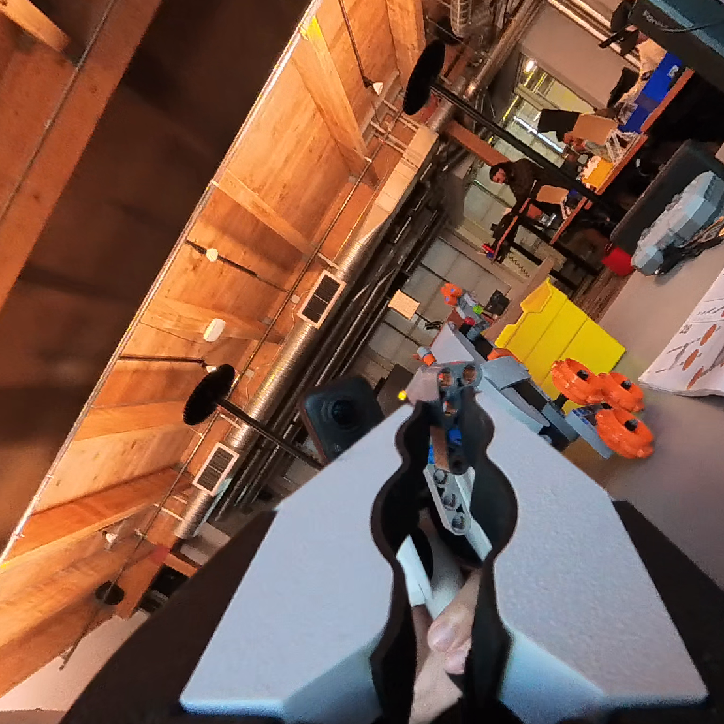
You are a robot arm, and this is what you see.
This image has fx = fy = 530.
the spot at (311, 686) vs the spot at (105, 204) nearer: the spot at (311, 686)
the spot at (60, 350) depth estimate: 3.22 m
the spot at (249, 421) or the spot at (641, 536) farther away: the spot at (249, 421)
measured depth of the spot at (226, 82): 3.08 m
